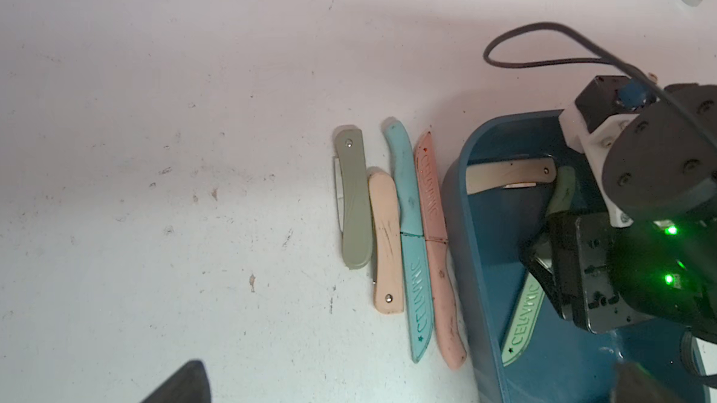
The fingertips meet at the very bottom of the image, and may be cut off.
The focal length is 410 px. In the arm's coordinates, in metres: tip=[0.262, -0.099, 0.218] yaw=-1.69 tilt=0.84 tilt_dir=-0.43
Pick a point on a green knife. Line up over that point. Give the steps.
Green knife: at (522, 323)
Spot straight below the gripper: (309, 329)
Error right in the picture ≈ 0.163 m
Error up in the picture ≈ 0.000 m
Picture right, in the arm's axes = (cos(yaw), sin(yaw)) = (cos(-1.69), sin(-1.69)) = (-0.119, -0.993)
Picture up, in the arm's axes = (-sin(yaw), cos(yaw)) = (0.993, -0.119)
Move = error right × picture right + error up × picture up = 0.163 × (-0.119, -0.993) + 0.000 × (0.993, -0.119) = (-0.019, -0.162) m
New position = tip + move = (0.262, -0.099) + (-0.019, -0.162) = (0.243, -0.261) m
Length of the move = √((-0.019)² + (-0.162)²) = 0.163 m
Lined up before moving (within 0.02 m)? 0.163 ≥ 0.02, so no
